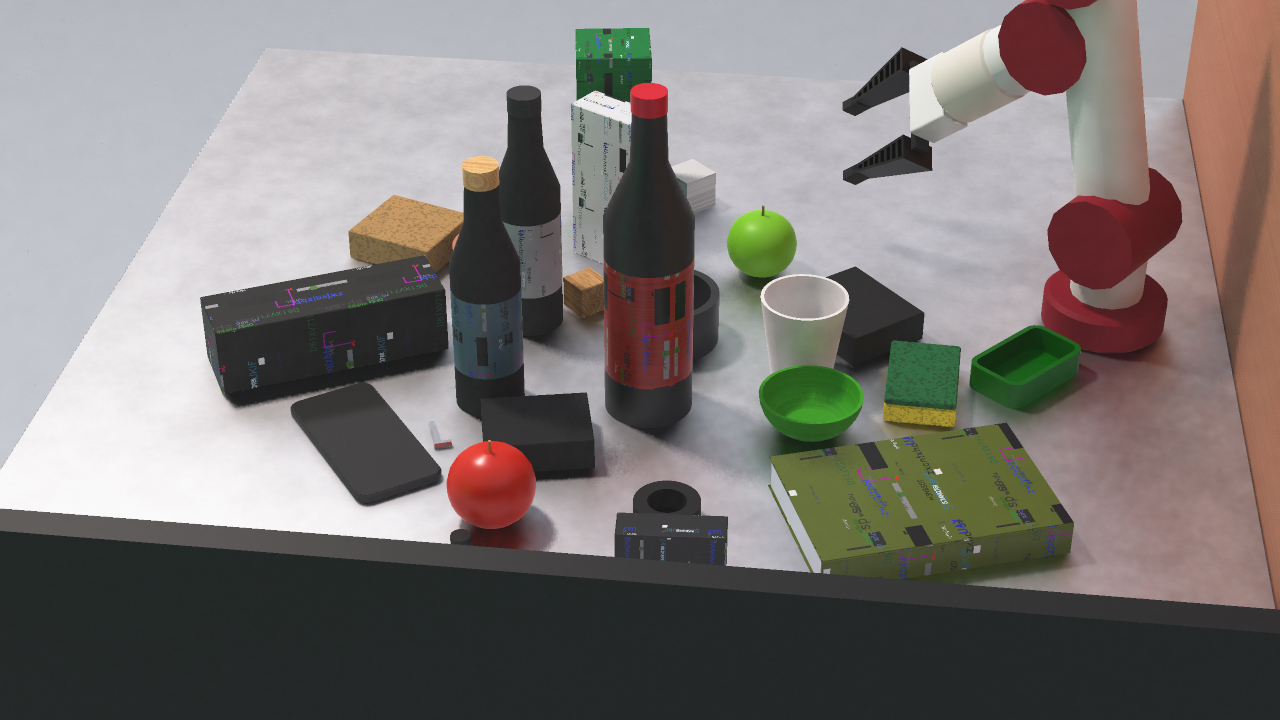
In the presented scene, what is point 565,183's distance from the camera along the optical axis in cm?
224.1

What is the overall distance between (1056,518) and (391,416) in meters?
0.57

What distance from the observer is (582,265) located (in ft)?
6.90

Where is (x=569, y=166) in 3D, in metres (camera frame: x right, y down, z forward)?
(-0.073, -0.201, 2.271)

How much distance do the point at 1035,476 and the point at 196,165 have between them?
3.205 ft

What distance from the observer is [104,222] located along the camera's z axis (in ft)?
11.85

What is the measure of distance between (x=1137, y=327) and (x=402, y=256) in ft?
2.25

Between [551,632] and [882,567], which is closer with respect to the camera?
[551,632]

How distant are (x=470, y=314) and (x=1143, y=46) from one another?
2.66 meters

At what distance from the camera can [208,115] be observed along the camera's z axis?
393.7 cm

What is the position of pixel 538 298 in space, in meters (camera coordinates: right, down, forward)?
(-0.092, -0.056, 1.977)

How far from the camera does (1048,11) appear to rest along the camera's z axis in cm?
186.5

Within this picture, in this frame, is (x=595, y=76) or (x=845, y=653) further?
(x=595, y=76)

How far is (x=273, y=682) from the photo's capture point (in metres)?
1.25

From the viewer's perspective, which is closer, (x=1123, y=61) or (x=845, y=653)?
(x=845, y=653)

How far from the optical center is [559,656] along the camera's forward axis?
1216 millimetres

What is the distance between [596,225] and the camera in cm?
208.6
